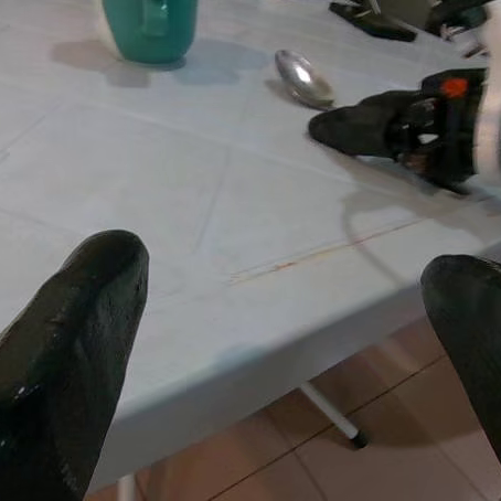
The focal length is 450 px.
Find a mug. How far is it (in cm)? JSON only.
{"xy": [148, 16], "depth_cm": 30.3}
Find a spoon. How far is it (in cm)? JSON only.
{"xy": [305, 78], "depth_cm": 34.6}
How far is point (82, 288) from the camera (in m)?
0.071
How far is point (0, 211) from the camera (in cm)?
18.6
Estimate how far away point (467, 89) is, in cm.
24.1
